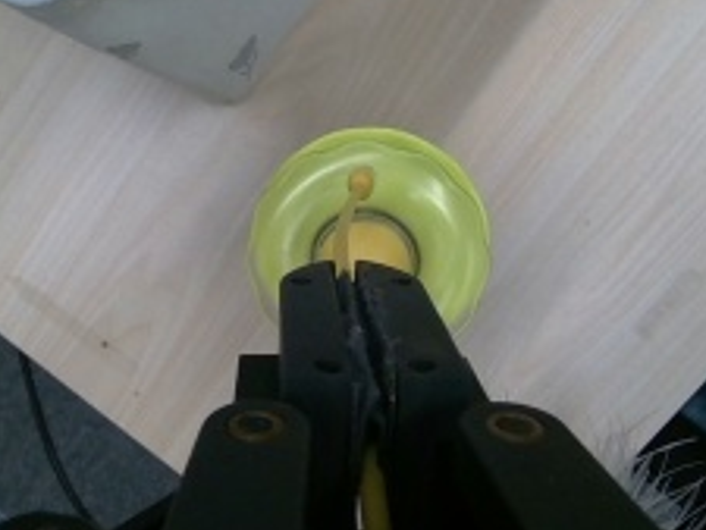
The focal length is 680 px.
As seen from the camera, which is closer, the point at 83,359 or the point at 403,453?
the point at 403,453

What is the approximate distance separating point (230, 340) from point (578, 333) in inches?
6.88

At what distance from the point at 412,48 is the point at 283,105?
0.221ft

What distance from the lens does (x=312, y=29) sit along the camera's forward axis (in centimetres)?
33.5

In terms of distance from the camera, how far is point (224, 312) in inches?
13.96

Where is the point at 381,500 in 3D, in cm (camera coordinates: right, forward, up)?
(0.3, 8.5, -2.9)

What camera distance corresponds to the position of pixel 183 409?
36.2 cm

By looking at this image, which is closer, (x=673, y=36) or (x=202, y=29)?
(x=202, y=29)

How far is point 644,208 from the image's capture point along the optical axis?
13.13 inches

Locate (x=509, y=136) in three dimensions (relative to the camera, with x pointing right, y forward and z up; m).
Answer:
(0.073, 0.334, 0.061)

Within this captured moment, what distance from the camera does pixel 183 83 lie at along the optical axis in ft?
0.905

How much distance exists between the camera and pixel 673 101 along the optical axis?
32.7cm

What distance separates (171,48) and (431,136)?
0.143m

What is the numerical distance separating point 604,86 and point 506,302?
0.110 m

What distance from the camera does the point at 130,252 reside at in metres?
0.355

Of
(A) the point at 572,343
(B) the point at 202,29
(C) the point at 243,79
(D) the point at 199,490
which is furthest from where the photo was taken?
(A) the point at 572,343

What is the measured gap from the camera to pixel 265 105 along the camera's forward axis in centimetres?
34.1

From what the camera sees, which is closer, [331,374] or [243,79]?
[331,374]

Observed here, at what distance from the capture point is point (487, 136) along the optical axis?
0.335 m

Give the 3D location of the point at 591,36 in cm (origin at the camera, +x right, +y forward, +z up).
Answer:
(10.8, 32.7, 10.5)

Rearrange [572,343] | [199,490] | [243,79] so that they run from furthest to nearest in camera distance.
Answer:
[572,343] > [243,79] > [199,490]

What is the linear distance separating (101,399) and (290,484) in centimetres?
33.5

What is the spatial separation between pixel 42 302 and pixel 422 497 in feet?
1.083
